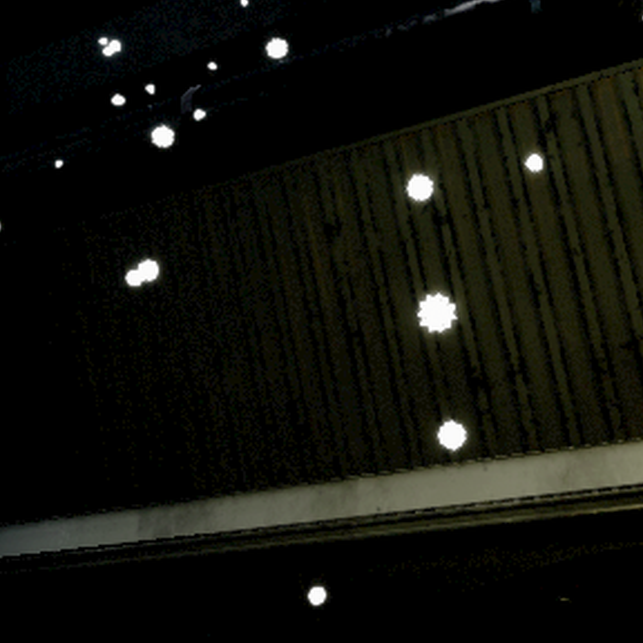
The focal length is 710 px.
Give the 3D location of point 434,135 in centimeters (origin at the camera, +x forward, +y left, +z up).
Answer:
(491, -82, 134)

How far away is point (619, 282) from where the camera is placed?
4.47 metres

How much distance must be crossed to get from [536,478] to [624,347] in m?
1.03

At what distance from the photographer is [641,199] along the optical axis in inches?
172

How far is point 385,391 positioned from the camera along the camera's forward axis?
526 cm

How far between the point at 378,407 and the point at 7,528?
3.60 m

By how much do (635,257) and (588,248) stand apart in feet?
0.99

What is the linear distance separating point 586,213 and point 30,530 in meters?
5.26

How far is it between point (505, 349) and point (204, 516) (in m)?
2.67

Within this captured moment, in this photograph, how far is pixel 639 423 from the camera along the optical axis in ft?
14.9

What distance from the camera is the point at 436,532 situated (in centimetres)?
493

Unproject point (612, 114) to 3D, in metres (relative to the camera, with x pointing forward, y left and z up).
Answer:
(4.40, -1.93, 1.37)

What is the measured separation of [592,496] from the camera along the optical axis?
446cm

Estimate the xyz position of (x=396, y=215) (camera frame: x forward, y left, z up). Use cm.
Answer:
(508, -56, 79)

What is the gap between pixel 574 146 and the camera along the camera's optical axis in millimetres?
4524

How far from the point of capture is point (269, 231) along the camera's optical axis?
18.1 ft

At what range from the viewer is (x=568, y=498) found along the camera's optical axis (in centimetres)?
453

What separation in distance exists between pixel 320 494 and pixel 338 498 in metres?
0.16
